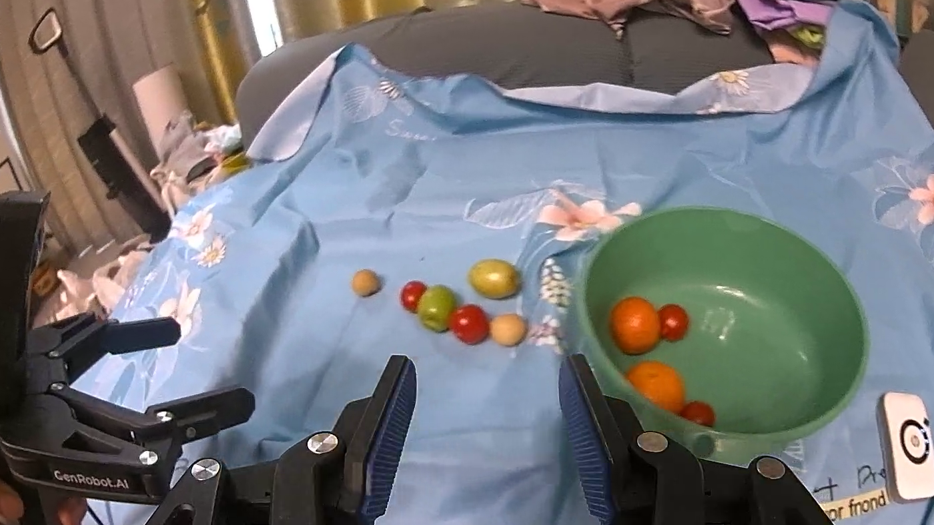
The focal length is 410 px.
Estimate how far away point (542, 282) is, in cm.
32.8
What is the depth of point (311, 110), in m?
0.667
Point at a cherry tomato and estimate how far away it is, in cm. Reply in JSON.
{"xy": [413, 290], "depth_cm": 35.5}
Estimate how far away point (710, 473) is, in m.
0.066
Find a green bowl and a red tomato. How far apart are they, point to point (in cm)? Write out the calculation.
Green bowl: at (772, 350), depth: about 26.0 cm
Red tomato: at (468, 323), depth: about 31.4 cm
Difference across the image: about 23.8 cm
Depth difference = 31.4 - 26.0 = 5.4 cm
Total distance = sqrt(difference across the image^2 + depth difference^2) = sqrt(23.8^2 + 5.4^2) = 24.4 cm
